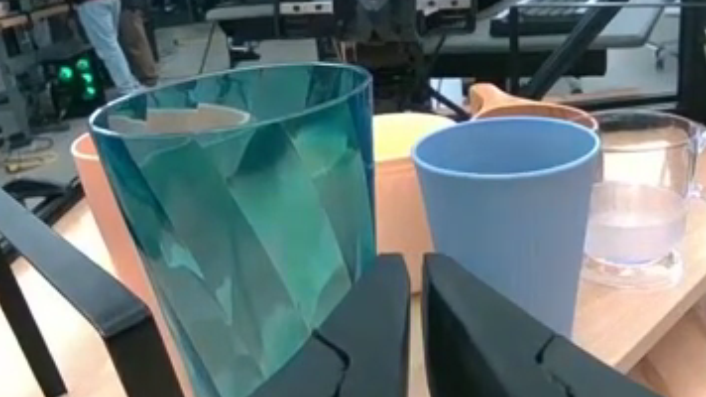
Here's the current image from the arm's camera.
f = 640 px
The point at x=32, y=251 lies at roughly 169mm from the camera.
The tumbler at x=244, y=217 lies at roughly 179mm from the camera.
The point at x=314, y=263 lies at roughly 192mm from the camera.
